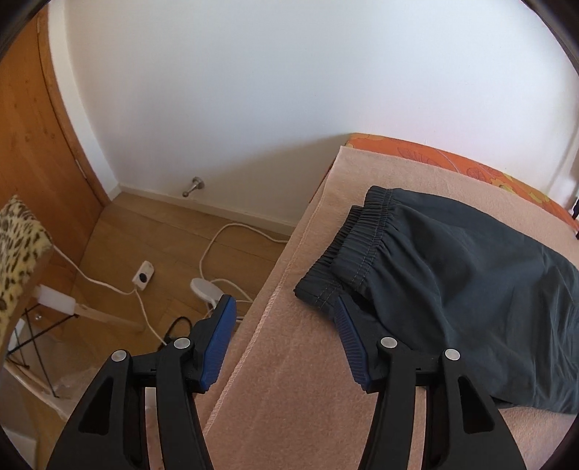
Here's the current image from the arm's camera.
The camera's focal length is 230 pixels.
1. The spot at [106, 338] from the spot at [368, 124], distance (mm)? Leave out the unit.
866
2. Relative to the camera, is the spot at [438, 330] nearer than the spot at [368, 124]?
Yes
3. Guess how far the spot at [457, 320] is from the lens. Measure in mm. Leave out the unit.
119
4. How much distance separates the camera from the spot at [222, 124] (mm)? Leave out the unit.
480
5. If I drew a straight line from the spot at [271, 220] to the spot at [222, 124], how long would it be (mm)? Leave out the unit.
309
